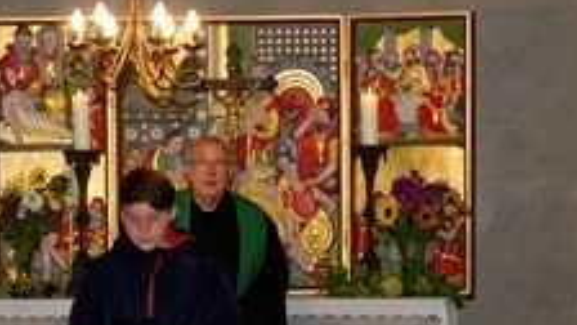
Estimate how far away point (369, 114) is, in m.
8.914
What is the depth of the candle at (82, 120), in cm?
867.2
